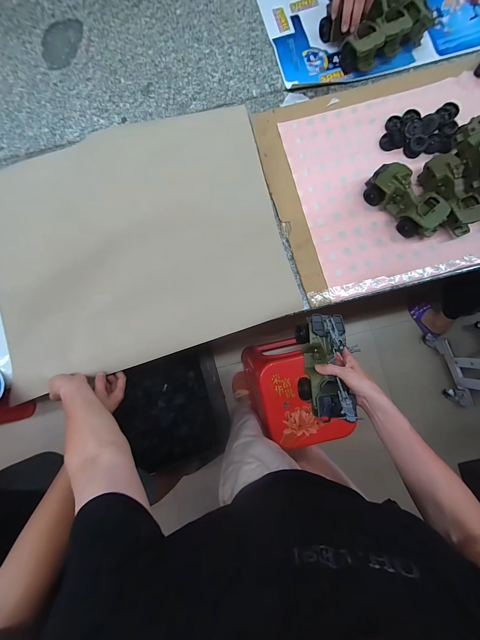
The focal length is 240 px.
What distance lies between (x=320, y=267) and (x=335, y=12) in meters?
0.606

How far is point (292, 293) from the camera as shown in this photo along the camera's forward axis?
1.999 ft

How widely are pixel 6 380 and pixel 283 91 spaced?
102.1 centimetres

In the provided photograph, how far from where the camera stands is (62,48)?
2.247 ft

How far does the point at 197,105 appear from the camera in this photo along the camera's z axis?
2.163 feet

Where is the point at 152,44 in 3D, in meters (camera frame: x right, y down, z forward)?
(-0.243, -0.764, 0.675)

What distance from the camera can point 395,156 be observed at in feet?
2.020

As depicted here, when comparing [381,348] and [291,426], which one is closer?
[291,426]

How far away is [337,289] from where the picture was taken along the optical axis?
593 millimetres

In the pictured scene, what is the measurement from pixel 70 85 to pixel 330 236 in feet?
2.705

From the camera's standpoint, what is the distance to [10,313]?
61.1 cm

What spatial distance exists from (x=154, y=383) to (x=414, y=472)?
92.6 cm

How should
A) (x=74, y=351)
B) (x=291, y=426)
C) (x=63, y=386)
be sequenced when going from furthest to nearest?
(x=291, y=426)
(x=74, y=351)
(x=63, y=386)

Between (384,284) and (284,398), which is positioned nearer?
(384,284)

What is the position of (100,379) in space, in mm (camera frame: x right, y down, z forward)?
(-309, 131, 538)

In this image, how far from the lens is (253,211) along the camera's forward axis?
60.9cm

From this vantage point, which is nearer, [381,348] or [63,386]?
[63,386]

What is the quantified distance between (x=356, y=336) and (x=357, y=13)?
3.751 ft

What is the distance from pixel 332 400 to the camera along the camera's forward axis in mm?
432

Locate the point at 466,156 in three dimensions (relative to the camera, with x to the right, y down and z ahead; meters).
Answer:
(0.517, -0.374, 0.555)

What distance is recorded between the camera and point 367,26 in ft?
1.913

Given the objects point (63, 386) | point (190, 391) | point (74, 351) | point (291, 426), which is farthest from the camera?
point (190, 391)

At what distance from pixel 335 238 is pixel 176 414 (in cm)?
86.3
